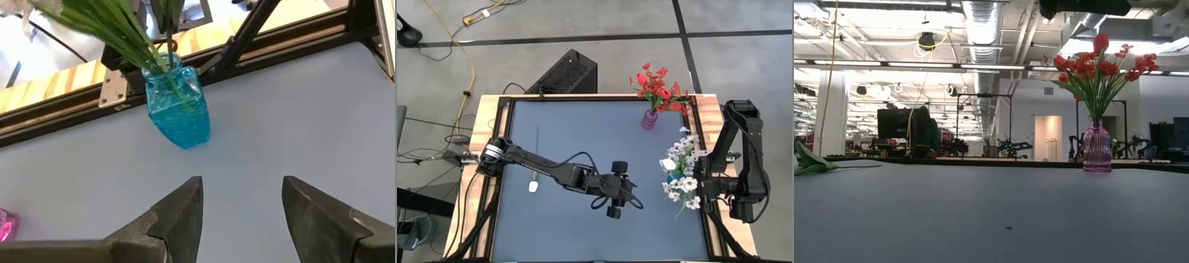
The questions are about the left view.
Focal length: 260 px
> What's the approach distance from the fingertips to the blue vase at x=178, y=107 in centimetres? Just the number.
19
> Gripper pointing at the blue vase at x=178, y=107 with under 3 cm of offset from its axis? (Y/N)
N
